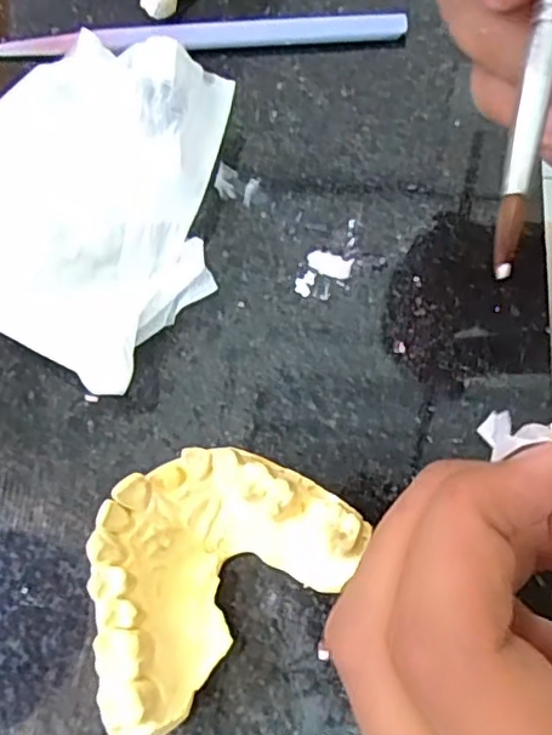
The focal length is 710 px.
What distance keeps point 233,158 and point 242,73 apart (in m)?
0.03

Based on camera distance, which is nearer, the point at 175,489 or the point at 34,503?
the point at 175,489

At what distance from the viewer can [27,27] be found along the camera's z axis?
254 mm

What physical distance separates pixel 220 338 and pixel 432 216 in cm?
7.6

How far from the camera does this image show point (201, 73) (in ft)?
0.72

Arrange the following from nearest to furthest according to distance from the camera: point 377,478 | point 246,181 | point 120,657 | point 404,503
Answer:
1. point 404,503
2. point 120,657
3. point 377,478
4. point 246,181

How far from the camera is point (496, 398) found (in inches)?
7.66

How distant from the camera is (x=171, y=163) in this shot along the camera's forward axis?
0.690 ft

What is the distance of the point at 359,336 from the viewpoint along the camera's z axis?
0.674 feet

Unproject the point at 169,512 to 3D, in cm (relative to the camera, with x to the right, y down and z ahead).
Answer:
(-2.6, 3.6, 17.6)

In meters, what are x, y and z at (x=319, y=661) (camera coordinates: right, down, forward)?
(0.011, 0.074, 0.176)

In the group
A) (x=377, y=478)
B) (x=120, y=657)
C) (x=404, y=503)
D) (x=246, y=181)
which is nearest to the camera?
(x=404, y=503)

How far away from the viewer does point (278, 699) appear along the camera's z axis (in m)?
0.17

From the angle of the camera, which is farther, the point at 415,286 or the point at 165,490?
the point at 415,286

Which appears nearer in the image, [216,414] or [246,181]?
[216,414]

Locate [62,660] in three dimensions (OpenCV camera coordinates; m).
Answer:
(-0.053, 0.074, 0.182)

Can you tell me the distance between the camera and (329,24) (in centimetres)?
24.2

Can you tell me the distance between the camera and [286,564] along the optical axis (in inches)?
6.84

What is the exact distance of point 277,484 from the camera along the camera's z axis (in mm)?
169

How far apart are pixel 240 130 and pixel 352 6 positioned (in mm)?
64

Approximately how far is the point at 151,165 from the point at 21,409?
0.08m

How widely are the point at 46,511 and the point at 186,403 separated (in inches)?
1.83
